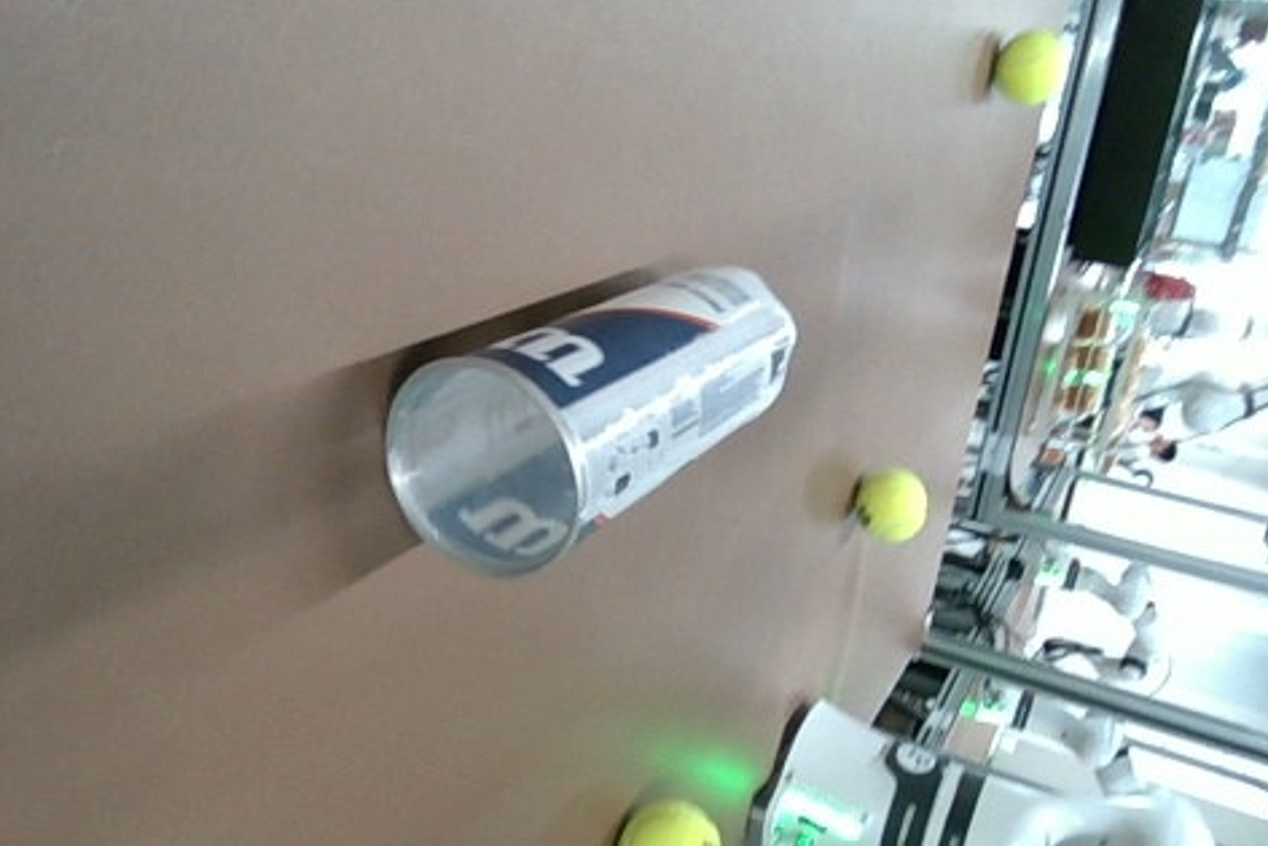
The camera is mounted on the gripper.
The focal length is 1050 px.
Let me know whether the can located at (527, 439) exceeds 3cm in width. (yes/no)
yes

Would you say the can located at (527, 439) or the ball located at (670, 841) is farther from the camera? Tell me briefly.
Farther: the ball

